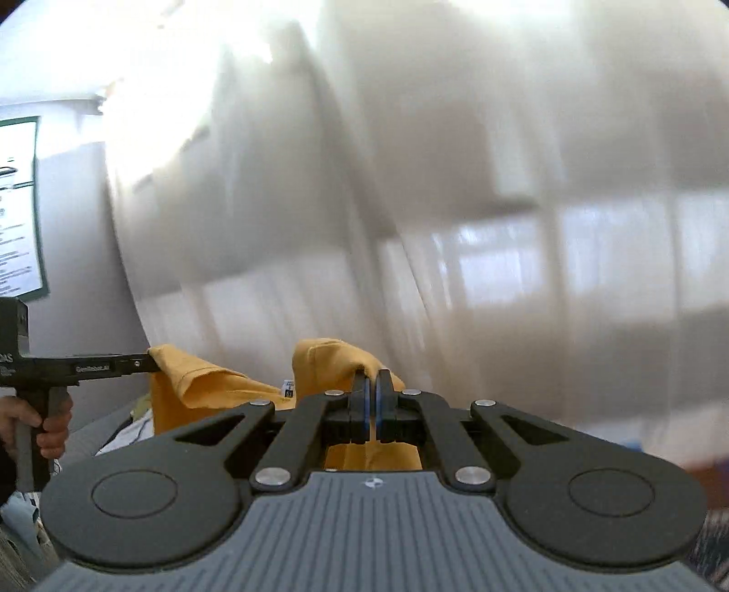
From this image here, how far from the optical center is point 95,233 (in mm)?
988

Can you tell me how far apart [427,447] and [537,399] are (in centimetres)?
51.2

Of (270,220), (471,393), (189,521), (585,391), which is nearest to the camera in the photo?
(189,521)

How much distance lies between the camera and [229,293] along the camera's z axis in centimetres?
77.3

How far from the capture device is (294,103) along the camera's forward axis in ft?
1.802

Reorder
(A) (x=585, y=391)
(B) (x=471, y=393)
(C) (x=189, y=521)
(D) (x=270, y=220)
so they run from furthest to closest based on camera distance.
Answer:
(D) (x=270, y=220) > (B) (x=471, y=393) > (A) (x=585, y=391) > (C) (x=189, y=521)

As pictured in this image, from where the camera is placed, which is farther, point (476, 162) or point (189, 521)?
point (476, 162)

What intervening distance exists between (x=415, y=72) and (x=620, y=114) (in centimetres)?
30.9

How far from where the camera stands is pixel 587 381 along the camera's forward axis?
44.2 centimetres

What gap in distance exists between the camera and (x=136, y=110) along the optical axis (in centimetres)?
82.1

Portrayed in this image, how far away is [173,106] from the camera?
2.356ft

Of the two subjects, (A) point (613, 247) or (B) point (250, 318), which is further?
(B) point (250, 318)

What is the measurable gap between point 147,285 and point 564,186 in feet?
3.867

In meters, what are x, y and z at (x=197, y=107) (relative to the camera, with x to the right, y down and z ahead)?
(-0.423, -0.462, 0.671)

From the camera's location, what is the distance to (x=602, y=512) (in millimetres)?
38

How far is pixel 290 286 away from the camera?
2.188 feet

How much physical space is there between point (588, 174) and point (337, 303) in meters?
0.470

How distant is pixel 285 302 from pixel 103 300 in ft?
2.953

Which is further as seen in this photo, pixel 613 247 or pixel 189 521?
pixel 613 247

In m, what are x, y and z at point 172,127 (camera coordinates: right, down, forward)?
(-0.539, -0.459, 0.737)

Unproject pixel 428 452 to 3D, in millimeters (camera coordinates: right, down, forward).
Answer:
(14, 37, 73)

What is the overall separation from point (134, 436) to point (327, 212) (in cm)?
88.5

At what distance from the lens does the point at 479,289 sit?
493mm
